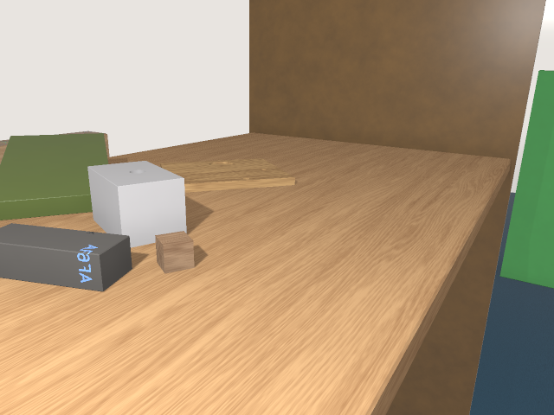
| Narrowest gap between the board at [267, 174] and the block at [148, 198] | 87mm |
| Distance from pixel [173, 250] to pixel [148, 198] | 84mm |
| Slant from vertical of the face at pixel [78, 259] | 0° |
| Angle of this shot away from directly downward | 73° |
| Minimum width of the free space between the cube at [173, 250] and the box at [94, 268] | 24mm |
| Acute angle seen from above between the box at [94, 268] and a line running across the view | 13° |
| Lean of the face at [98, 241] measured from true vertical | 90° |
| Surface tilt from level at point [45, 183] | 12° |
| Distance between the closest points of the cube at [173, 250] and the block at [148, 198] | 50mm |
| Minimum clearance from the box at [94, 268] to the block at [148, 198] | 41mm |
